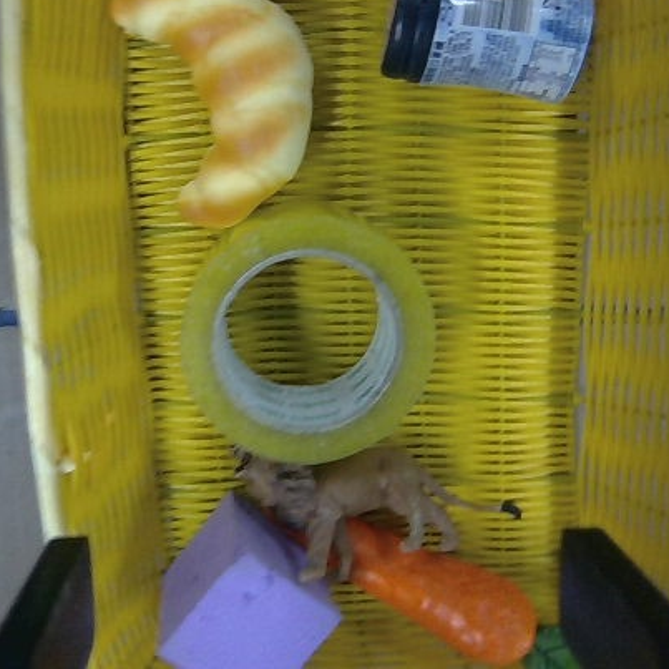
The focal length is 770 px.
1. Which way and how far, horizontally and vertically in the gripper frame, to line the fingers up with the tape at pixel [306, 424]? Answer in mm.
Right: 5 millimetres, then down: 28 millimetres.
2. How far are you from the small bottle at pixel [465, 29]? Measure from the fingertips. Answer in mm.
218 millimetres.
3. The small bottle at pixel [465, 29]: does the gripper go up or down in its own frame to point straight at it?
Up.
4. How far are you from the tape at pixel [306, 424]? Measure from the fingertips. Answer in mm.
181 millimetres.
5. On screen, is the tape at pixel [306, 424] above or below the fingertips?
Above.
